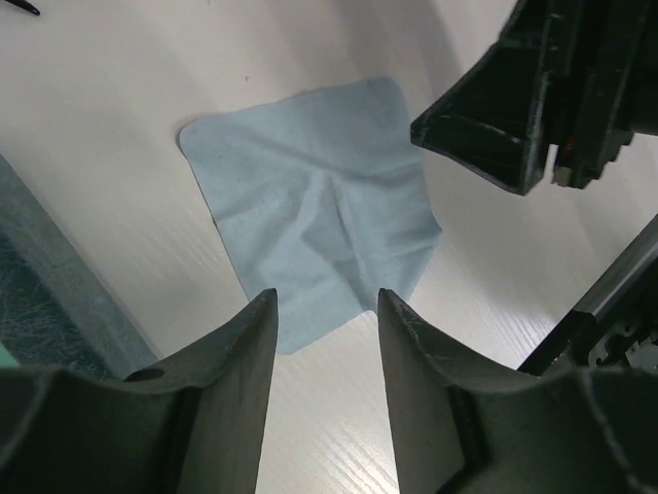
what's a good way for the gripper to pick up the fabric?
pinch a corner or edge and lift gently
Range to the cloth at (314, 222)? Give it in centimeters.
I'd estimate 22.4 cm.
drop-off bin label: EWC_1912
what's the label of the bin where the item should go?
EWC_1912
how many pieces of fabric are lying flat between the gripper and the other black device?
there is one piece of fabric.
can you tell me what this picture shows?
a grayish-blue cloth lies slightly wrinkled on a pale surface, with black gripper fingers at the bottom and other dark equipment around the edges.
